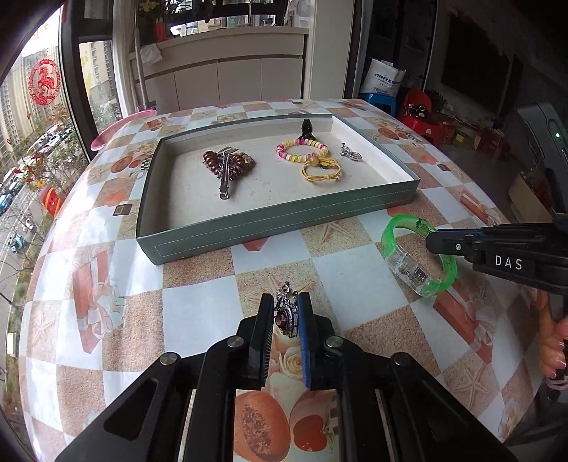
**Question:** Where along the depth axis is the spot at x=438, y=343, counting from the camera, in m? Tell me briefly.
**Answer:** Depth: 0.131 m.

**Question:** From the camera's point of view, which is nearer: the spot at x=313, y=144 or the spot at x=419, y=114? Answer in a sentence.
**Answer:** The nearer one is the spot at x=313, y=144.

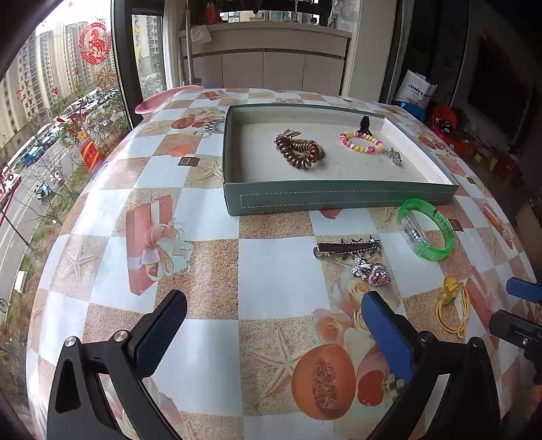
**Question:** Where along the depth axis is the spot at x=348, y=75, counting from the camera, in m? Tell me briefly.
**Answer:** Depth: 1.102 m.

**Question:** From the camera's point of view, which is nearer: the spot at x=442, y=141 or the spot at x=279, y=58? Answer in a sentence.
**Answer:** The nearer one is the spot at x=442, y=141.

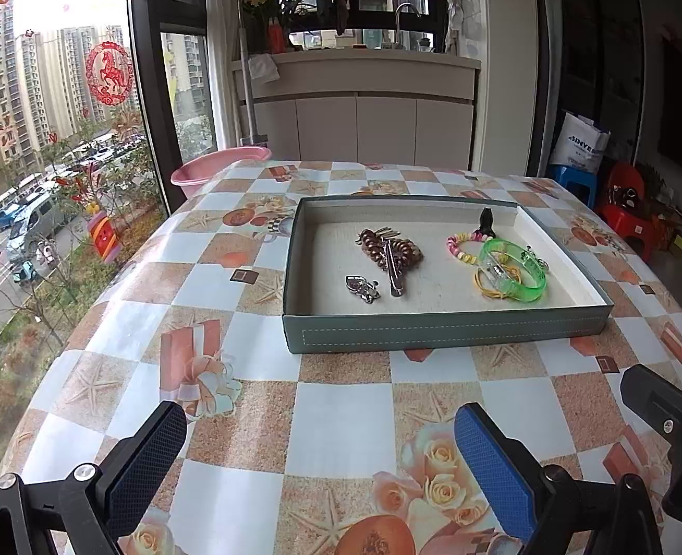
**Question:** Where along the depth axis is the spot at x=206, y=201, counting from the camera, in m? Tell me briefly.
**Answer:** Depth: 0.442 m.

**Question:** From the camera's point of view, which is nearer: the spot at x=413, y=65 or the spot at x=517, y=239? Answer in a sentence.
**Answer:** The nearer one is the spot at x=517, y=239.

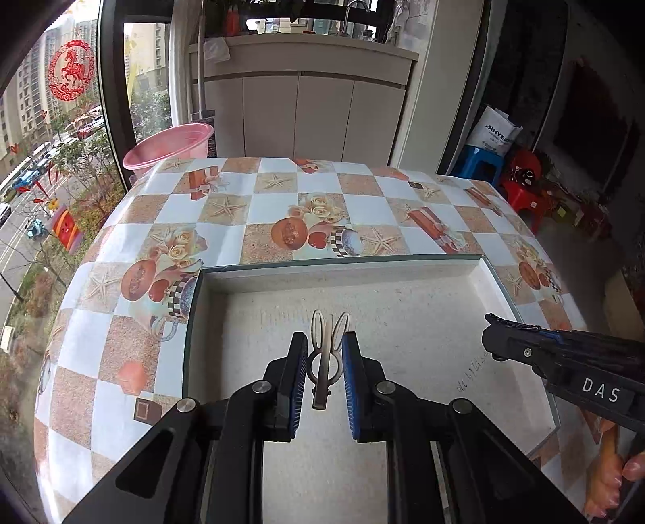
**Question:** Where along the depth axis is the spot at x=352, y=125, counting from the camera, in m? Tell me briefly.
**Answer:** Depth: 1.203 m.

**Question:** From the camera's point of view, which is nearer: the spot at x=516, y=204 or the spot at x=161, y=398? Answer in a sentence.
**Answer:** The nearer one is the spot at x=161, y=398.

